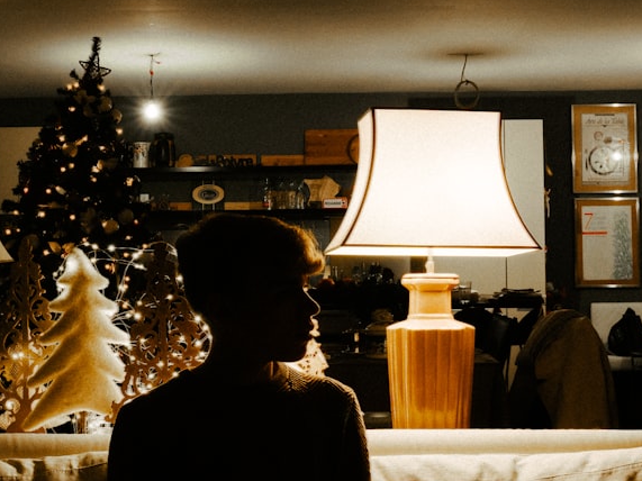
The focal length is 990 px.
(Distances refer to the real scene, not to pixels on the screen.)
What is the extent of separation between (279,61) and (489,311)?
231 centimetres

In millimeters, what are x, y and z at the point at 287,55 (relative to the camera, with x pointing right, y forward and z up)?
(-236, 6909, 1272)

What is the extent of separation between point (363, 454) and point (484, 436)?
49 cm

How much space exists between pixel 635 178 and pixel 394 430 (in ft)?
23.0

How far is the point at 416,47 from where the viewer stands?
22.3ft

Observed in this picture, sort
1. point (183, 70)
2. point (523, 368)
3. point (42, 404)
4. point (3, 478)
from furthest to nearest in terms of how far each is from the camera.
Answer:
point (183, 70) → point (523, 368) → point (42, 404) → point (3, 478)

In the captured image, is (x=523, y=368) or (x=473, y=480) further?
(x=523, y=368)

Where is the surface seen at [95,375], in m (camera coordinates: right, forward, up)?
(-0.48, 2.07, -0.29)

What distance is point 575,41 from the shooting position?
22.0 feet

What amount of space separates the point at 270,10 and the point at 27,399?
157 inches

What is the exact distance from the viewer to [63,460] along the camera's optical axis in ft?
5.88

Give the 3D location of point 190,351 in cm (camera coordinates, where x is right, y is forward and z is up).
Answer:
(-28, 210, -24)

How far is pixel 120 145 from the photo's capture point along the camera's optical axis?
6042mm

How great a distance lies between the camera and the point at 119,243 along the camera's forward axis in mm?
6121

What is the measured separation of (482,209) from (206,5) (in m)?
3.75

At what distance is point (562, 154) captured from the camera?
8.48 m

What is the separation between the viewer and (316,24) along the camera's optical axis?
6058mm

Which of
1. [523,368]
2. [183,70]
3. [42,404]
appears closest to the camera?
[42,404]

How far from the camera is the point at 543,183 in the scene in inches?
327

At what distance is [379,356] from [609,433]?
2.16 m

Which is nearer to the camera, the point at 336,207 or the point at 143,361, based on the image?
the point at 143,361

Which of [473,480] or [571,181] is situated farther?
[571,181]

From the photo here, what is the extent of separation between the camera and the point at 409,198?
2128 mm
